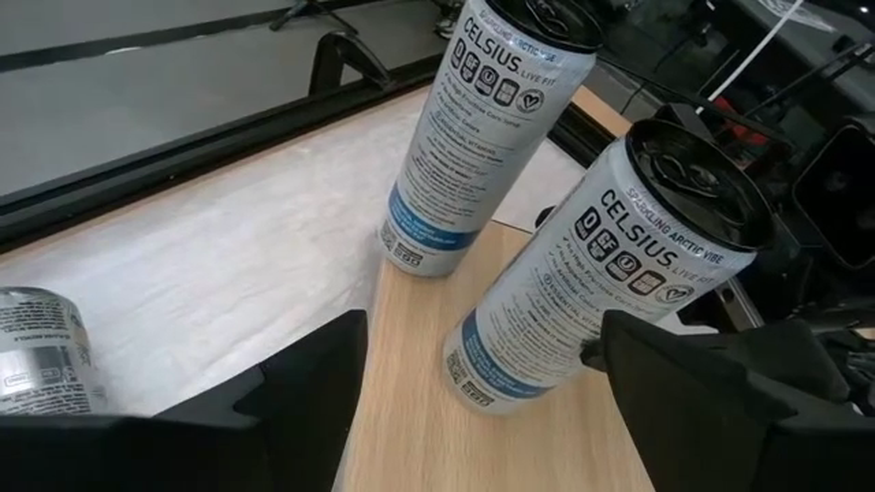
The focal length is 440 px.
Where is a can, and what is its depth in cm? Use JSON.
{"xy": [517, 62], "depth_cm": 16.1}
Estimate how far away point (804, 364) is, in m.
0.147
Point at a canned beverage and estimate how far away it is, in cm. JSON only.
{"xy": [49, 384], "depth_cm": 16.7}
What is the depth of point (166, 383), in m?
0.228
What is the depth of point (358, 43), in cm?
40.9
